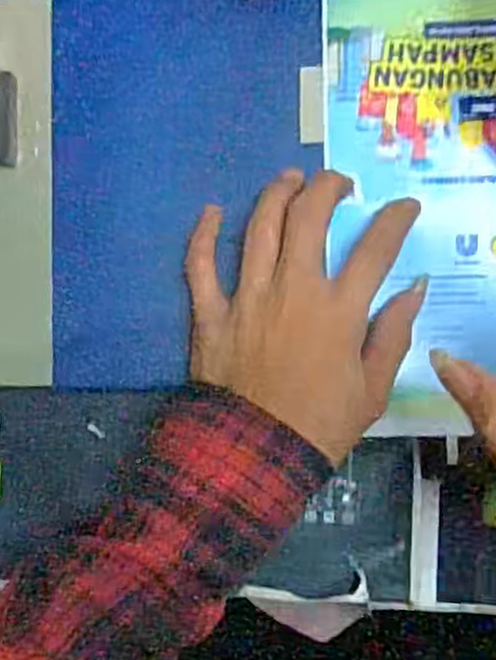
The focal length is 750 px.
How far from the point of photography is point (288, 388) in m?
0.333

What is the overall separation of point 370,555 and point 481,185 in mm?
194

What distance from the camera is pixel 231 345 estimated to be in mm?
344

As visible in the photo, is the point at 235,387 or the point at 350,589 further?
the point at 350,589

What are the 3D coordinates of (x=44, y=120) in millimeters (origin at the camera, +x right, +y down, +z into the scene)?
(-105, -108, 387)

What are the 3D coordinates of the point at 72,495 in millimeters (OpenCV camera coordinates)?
(-88, 83, 368)

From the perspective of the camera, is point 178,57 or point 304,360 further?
point 178,57

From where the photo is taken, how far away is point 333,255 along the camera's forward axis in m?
0.380

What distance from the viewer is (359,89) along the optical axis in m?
0.389

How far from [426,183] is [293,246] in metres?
0.088

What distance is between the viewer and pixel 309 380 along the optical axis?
0.336 m

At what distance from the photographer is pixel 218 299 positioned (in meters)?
0.356

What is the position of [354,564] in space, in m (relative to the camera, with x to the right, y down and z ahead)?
(0.055, 0.123, 0.390)

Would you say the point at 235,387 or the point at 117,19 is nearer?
the point at 235,387

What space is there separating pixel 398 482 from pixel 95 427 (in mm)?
161

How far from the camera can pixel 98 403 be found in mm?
367

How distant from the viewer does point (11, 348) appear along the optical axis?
377 mm

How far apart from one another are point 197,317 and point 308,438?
0.077 m

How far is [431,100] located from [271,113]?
0.259 ft

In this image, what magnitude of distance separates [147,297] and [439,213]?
0.150 m

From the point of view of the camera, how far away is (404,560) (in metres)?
0.392
